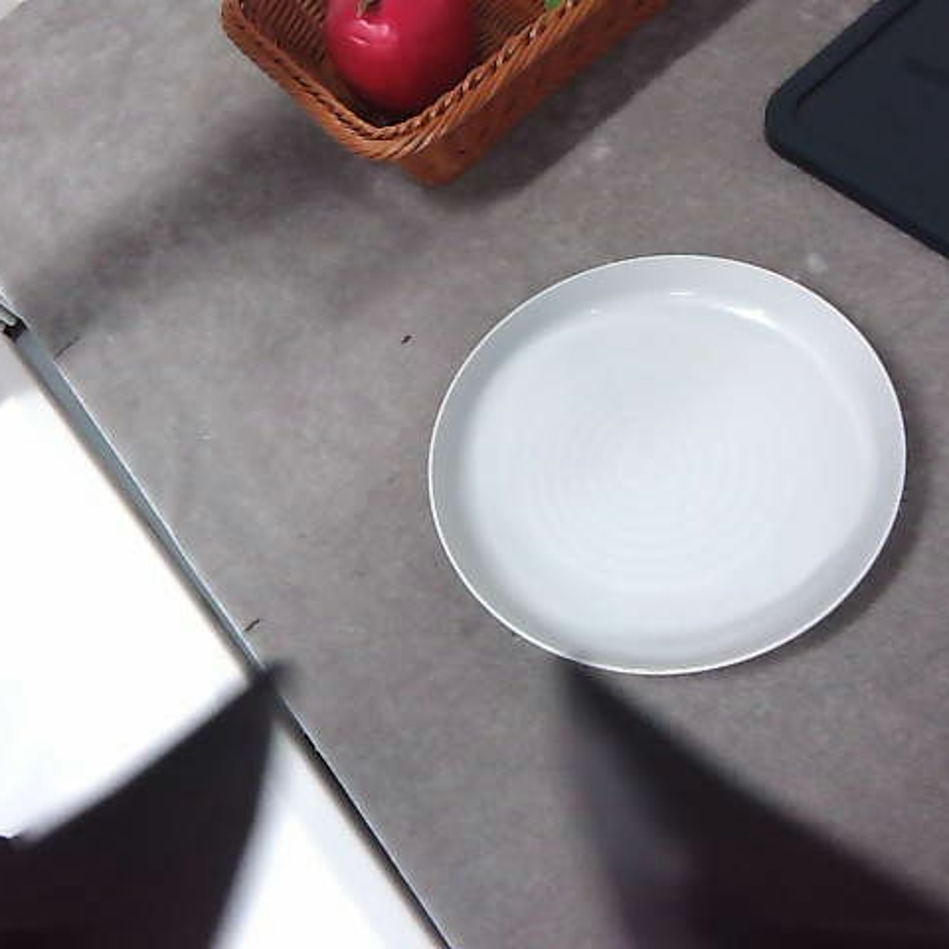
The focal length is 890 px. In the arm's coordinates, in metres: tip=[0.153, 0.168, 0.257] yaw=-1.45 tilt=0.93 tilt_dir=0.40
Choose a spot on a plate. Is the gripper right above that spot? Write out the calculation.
Plate: at (667, 459)
Where the gripper would land: (643, 860)
Offset right in the image ≈ 0.030 m
Offset up in the image ≈ 0.153 m
Image right, in the arm's axes = (cos(yaw), sin(yaw)) = (cos(-1.45), sin(-1.45)) = (0.121, -0.993)
Image up, in the arm's axes = (-sin(yaw), cos(yaw)) = (0.993, 0.121)
Move = offset right × image right + offset up × image up = 0.030 × (0.121, -0.993) + 0.153 × (0.993, 0.121) = (0.156, -0.011) m
Goal = tip + move = (0.153, 0.168) + (0.156, -0.011) = (0.309, 0.157) m
Distance to move = √(0.156² + (-0.011)²) = 0.156 m
Lined up (within 0.02 m)? 0.156 ≥ 0.02, so no
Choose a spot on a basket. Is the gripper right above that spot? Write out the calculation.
Basket: at (530, 48)
Where the gripper would land: (643, 860)
Offset right in the image ≈ -0.002 m
Offset up in the image ≈ 0.336 m
Image right, in the arm's axes = (cos(yaw), sin(yaw)) = (cos(-1.45), sin(-1.45)) = (0.121, -0.993)
Image up, in the arm's axes = (-sin(yaw), cos(yaw)) = (0.993, 0.121)
Move = offset right × image right + offset up × image up = -0.002 × (0.121, -0.993) + 0.336 × (0.993, 0.121) = (0.333, 0.043) m
Goal = tip + move = (0.153, 0.168) + (0.333, 0.043) = (0.486, 0.211) m
Distance to move = √(0.333² + 0.043²) = 0.336 m
Lined up (within 0.02 m)? 0.336 ≥ 0.02, so no
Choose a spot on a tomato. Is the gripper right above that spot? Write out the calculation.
Tomato: at (398, 50)
Where the gripper would land: (643, 860)
Offset right in the image ≈ -0.066 m
Offset up in the image ≈ 0.362 m
Image right, in the arm's axes = (cos(yaw), sin(yaw)) = (cos(-1.45), sin(-1.45)) = (0.121, -0.993)
Image up, in the arm's axes = (-sin(yaw), cos(yaw)) = (0.993, 0.121)
Move = offset right × image right + offset up × image up = -0.066 × (0.121, -0.993) + 0.362 × (0.993, 0.121) = (0.351, 0.109) m
Goal = tip + move = (0.153, 0.168) + (0.351, 0.109) = (0.504, 0.277) m
Distance to move = √(0.351² + 0.109²) = 0.368 m
Lined up (within 0.02 m)? 0.368 ≥ 0.02, so no
